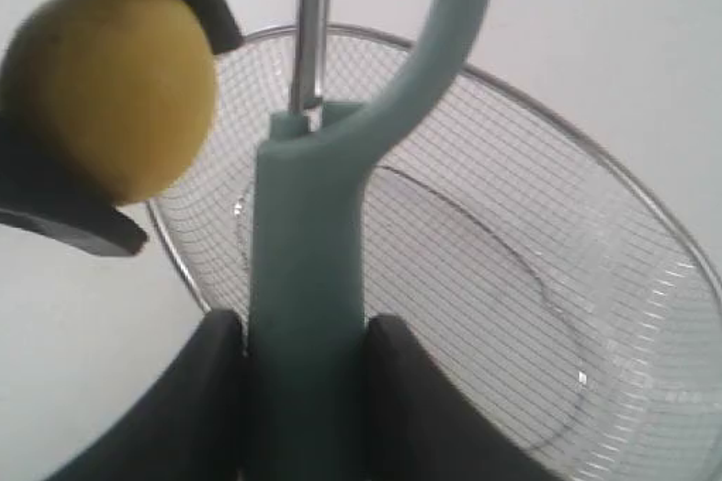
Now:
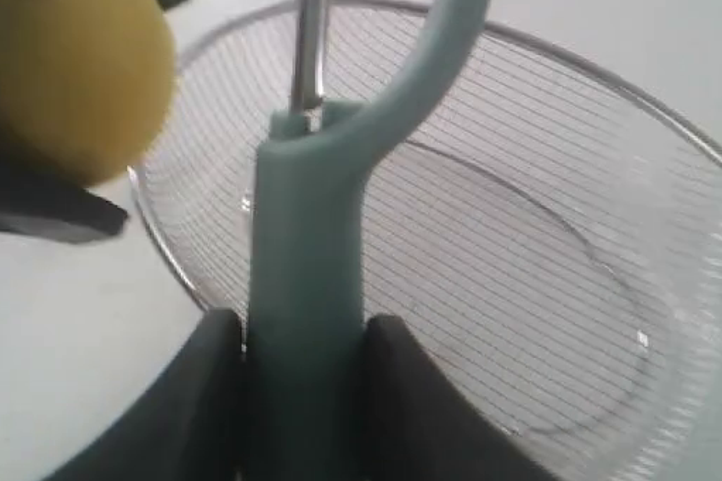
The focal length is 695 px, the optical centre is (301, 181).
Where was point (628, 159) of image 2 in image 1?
[587, 212]
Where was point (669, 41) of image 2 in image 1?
[634, 108]
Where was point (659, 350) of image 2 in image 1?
[595, 389]
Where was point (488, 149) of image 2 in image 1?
[462, 187]
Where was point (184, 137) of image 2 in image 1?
hidden
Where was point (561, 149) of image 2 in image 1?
[528, 195]
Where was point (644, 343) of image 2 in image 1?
[583, 382]
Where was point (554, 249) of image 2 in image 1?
[512, 286]
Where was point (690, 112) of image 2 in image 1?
[646, 176]
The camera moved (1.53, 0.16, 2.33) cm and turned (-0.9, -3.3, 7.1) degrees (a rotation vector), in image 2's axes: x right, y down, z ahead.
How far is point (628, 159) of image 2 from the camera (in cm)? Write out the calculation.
Same point in image 1: (587, 212)
Lens distortion: small
With the camera's turn undone = (587, 212) rotated by (0.9, 3.3, -7.1) degrees = (636, 163)
Shift in x = 636 - 628 = 8 px, too small to triangulate
Depth by eye ≈ 34.3 cm
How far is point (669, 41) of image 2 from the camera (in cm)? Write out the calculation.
Same point in image 1: (634, 108)
Lens distortion: small
With the camera's turn undone = (634, 108) rotated by (0.9, 3.3, -7.1) degrees = (673, 50)
Shift in y = 50 - 41 = 9 px, too small to triangulate
Depth by eye ≈ 44.1 cm
